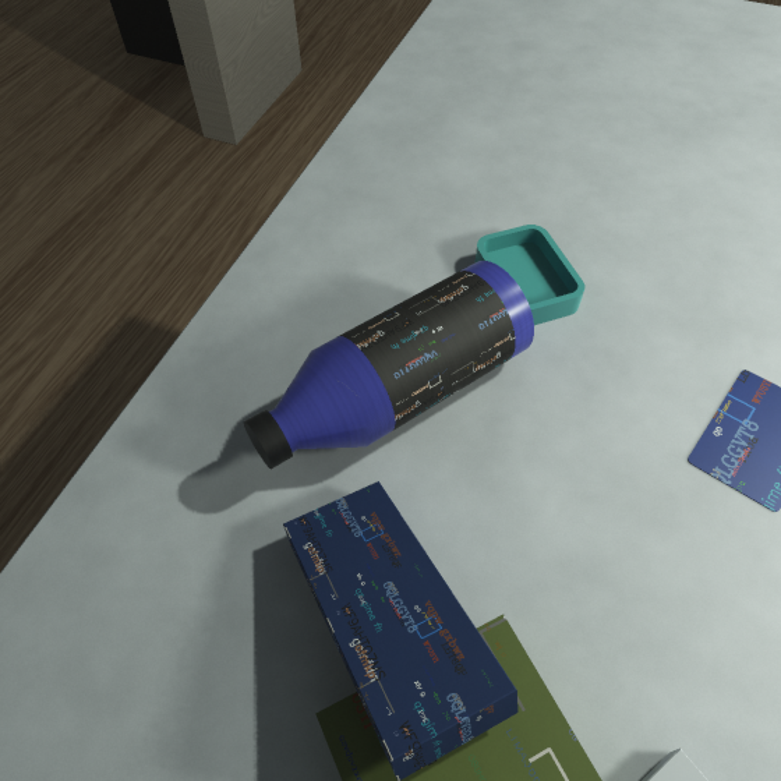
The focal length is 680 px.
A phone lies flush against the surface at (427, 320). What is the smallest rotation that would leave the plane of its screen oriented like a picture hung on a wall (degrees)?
85
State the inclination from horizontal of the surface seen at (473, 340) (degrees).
49
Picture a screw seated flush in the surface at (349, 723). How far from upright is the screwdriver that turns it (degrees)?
0
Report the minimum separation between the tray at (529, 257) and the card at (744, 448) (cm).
10.8
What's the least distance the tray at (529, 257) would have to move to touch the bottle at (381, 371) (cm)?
1.8
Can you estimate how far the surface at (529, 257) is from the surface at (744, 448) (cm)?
19.1
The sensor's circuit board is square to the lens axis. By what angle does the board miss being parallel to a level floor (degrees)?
35
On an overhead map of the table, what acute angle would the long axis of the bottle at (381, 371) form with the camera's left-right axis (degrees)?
35
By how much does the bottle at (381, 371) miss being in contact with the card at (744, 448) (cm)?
11.3
